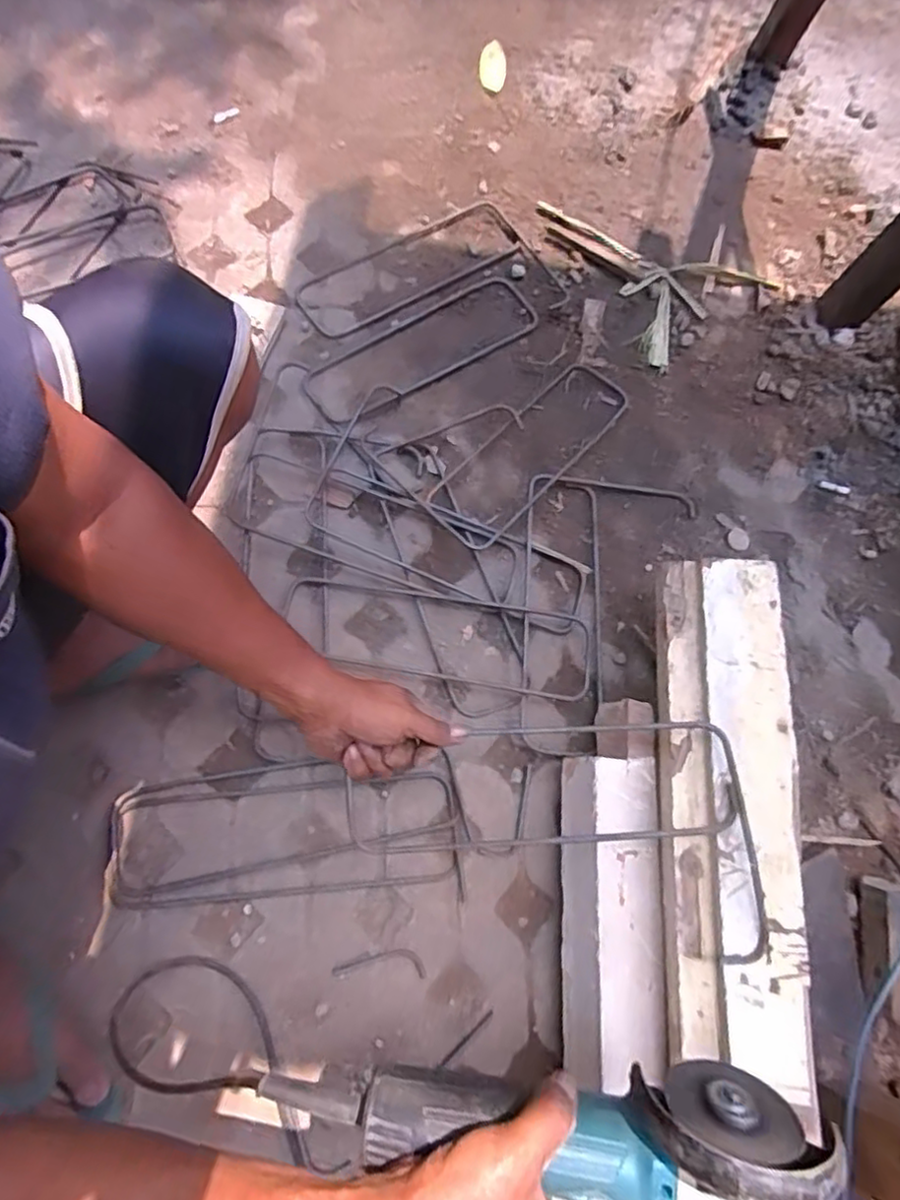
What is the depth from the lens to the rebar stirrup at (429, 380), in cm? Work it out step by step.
Edge pixels: (315, 407), (524, 294)
Actual span parallel to the image plane: about 32.6 cm
Span in the image = sqrt((524 - 315)^2 + (407 - 294)^2) = 238 px
Focal length: about 640 px
Depth = focal length * actual span / span in the image = 640 * 32.6 / 238 = 87.7 cm
